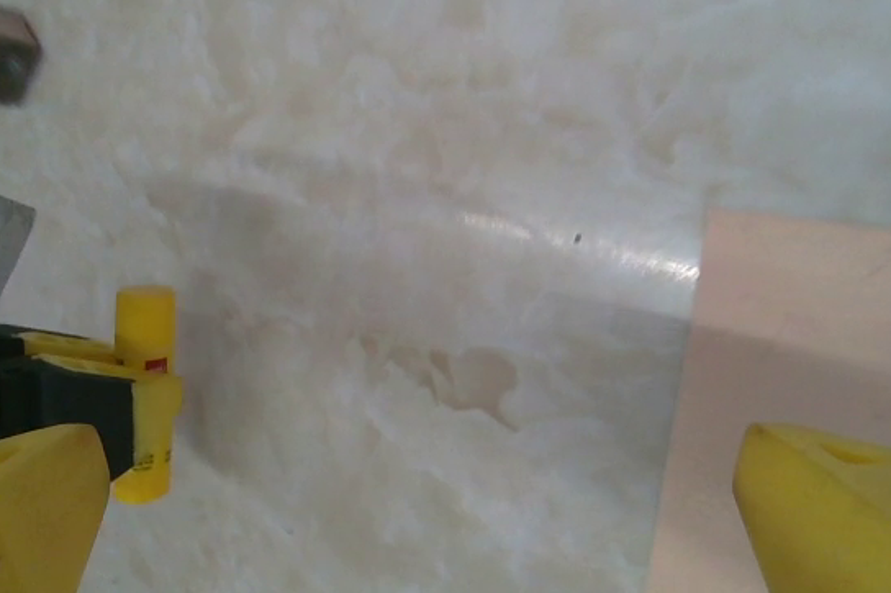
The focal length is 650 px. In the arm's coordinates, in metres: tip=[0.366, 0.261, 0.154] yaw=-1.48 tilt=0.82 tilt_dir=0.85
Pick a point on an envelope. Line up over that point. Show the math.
Envelope: at (811, 323)
Going straight down, the gripper lands at: (681, 360)
Offset right in the image ≈ 0.036 m
Offset up in the image ≈ 0.013 m
Image right, in the arm's axes = (cos(yaw), sin(yaw)) = (cos(-1.48), sin(-1.48)) = (0.091, -0.996)
Image up, in the arm's axes = (-sin(yaw), cos(yaw)) = (0.996, 0.091)
Move = offset right * image right + offset up * image up = 0.036 * (0.091, -0.996) + 0.013 * (0.996, 0.091) = (0.016, -0.035) m
Goal = tip + move = (0.366, 0.261) + (0.016, -0.035) = (0.382, 0.226) m
Distance to move = sqrt(0.016^2 + (-0.035)^2) = 0.038 m
Lined up before moving (within 0.02 m)? 0.038 >= 0.02, so no
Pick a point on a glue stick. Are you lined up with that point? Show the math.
Glue stick: at (144, 321)
Going straight down, the gripper lands at: (681, 360)
Offset right in the image ≈ -0.209 m
Offset up in the image ≈ 0.010 m
Image right, in the arm's axes = (cos(yaw), sin(yaw)) = (cos(-1.48), sin(-1.48)) = (0.091, -0.996)
Image up, in the arm's axes = (-sin(yaw), cos(yaw)) = (0.996, 0.091)
Move = offset right * image right + offset up * image up = -0.209 * (0.091, -0.996) + 0.010 * (0.996, 0.091) = (-0.009, 0.209) m
Goal = tip + move = (0.366, 0.261) + (-0.009, 0.209) = (0.357, 0.470) m
Distance to move = sqrt((-0.009)^2 + 0.209^2) = 0.209 m
Lined up (within 0.02 m)? 0.209 >= 0.02, so no
